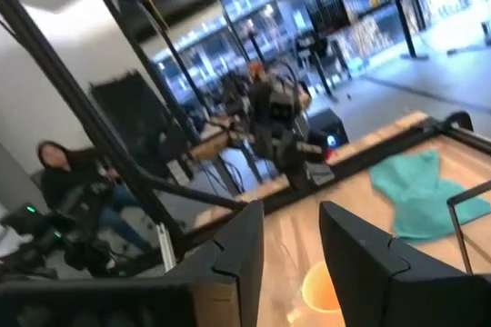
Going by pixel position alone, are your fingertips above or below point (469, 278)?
above
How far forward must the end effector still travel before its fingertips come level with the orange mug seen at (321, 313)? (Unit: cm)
16.8 centimetres
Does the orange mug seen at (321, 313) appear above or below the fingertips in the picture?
below
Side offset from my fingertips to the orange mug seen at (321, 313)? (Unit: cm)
right: 4.9 centimetres
